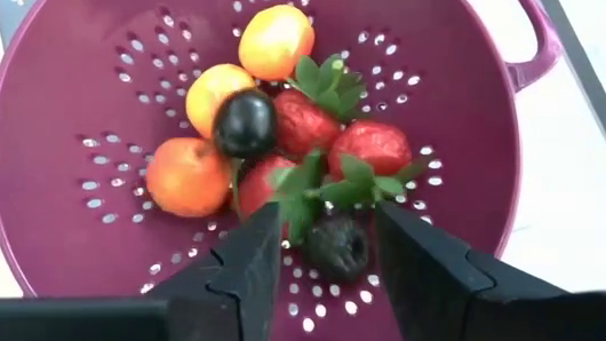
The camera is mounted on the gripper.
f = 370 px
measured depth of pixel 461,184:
12 cm
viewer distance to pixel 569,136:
129 cm
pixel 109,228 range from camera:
12 cm
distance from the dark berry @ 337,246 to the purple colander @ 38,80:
11 cm
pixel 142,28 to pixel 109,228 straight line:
7 cm
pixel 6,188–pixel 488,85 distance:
14 cm
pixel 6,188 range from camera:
10 cm
